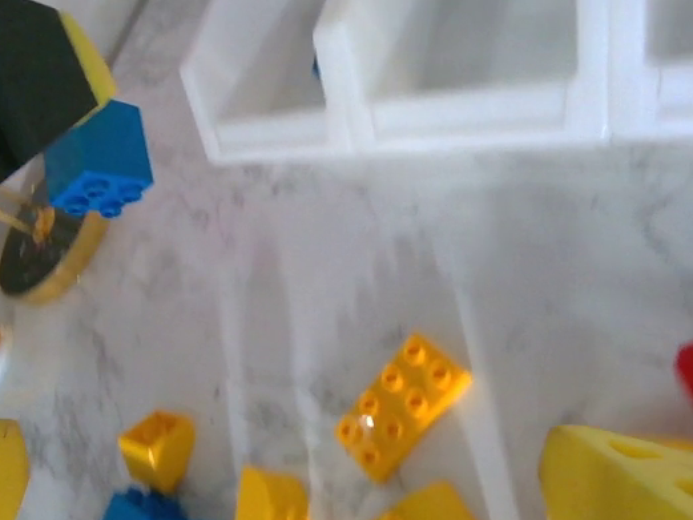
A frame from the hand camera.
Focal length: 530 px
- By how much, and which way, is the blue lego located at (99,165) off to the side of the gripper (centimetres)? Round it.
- 7 centimetres left, roughly.
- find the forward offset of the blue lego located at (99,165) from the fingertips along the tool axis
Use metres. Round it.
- 0.13 metres in the pointing direction.
